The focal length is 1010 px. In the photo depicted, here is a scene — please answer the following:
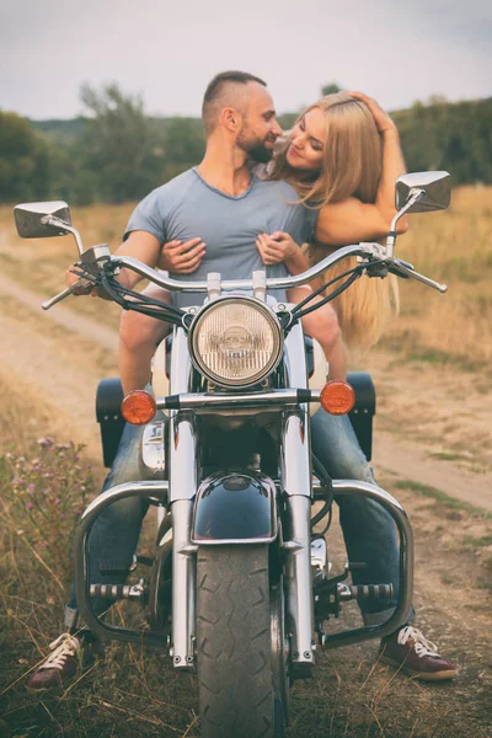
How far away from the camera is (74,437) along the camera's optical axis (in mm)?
6738

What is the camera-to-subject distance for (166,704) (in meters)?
3.24

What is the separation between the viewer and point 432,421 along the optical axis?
6.88 meters

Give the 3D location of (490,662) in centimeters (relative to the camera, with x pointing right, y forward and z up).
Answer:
(85, 348, -102)

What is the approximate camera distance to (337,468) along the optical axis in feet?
11.1

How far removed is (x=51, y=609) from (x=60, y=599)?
0.33 ft

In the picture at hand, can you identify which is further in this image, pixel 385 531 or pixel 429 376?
pixel 429 376

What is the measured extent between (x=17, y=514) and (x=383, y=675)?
2.11m

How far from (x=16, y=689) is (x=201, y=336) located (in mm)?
1541

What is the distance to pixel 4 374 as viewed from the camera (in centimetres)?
879

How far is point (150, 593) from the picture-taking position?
2.89 metres

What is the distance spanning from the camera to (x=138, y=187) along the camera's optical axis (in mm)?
43969

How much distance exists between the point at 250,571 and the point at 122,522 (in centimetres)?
114

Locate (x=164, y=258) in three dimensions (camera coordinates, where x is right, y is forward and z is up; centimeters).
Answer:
(-30, 365, 40)

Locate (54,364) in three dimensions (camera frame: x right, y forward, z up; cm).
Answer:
(-173, 912, 4)

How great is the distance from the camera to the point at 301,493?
8.60ft

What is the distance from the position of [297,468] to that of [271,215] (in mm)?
1391

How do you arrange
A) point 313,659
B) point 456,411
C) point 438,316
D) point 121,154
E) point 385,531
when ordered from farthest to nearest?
point 121,154, point 438,316, point 456,411, point 385,531, point 313,659

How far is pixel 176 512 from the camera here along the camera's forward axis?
2.60 meters

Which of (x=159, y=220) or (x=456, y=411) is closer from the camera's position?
(x=159, y=220)

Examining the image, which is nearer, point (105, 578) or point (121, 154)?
point (105, 578)

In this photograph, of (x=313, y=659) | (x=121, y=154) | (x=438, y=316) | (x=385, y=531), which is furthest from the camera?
(x=121, y=154)

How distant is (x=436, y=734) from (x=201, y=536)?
1105 mm
